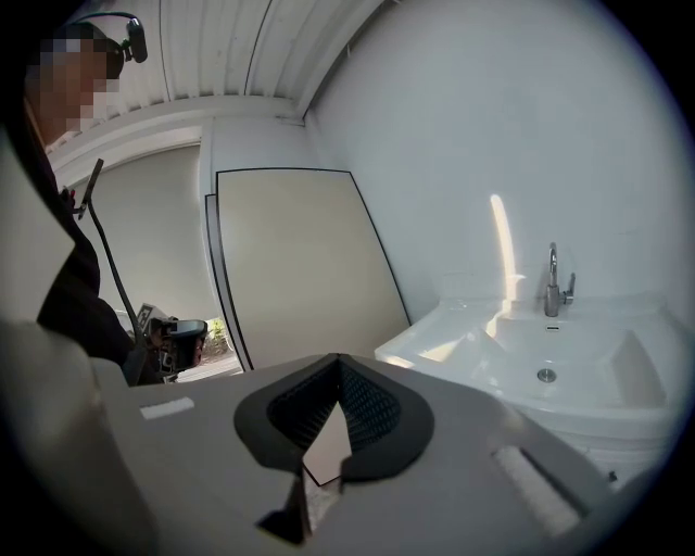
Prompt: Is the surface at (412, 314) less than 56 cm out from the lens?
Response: No.

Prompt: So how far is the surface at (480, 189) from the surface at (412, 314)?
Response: Approximately 80.1 cm.

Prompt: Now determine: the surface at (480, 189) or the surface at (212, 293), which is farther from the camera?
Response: Farther: the surface at (212, 293)

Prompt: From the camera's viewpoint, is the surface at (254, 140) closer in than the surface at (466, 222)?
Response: No.

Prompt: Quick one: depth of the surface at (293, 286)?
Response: The camera is 77.0 cm from the surface at (293, 286).

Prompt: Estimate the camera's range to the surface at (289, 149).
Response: Somewhere near 134.2 cm.

